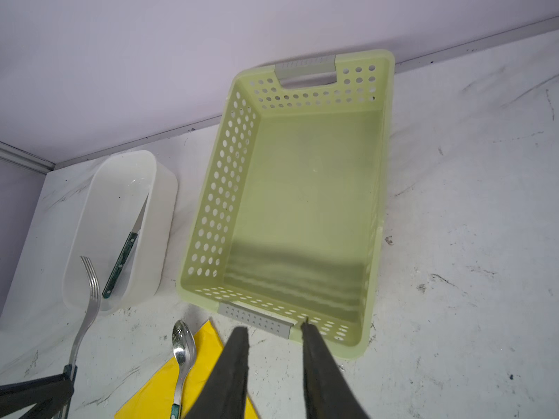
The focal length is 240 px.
the depth at the green basket located at [220, 203] (centimeters)? A rough figure will do. Number only.
33
Please report the distance between the lens and the point at [336, 38]. (Unit: centimeters) A rough figure will do. Number only.
32
Looking at this photo, what's the depth of the point at [87, 52] (centimeters)? A rough figure will do. Number only.
34
In this picture, how far from the camera is the point at [262, 151] (centimeters)? A rough figure will do. Number only.
38
Give me the range from the camera to the point at [271, 298]. (Unit: centimeters) A rough figure will do. Number only.
31
Is the point at [224, 29] less than 20 cm away from where the picture was taken?
no
Distance of the point at [517, 119] from the lens (centimeters)? A rough figure will do. Number only.
27
